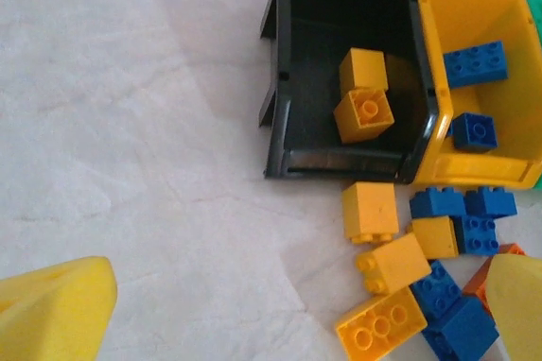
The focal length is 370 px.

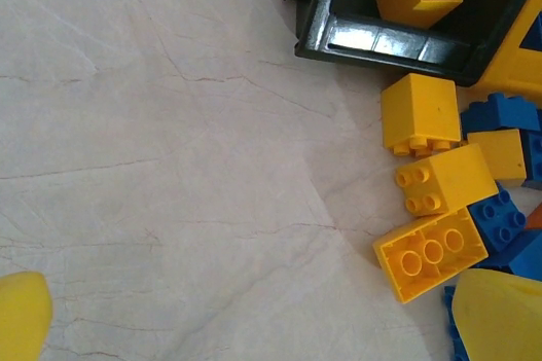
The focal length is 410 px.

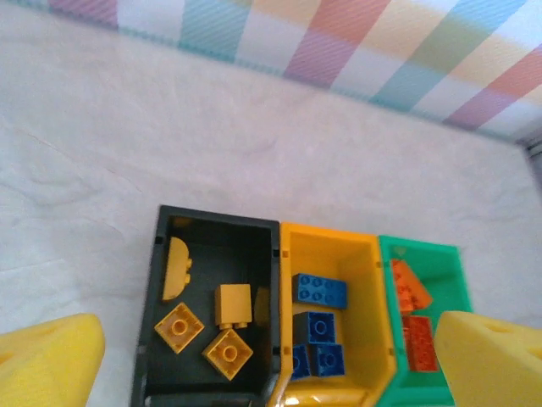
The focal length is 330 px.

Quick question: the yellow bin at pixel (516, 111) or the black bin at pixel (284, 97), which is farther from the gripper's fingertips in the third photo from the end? yellow bin
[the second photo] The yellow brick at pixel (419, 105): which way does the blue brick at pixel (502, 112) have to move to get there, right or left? left
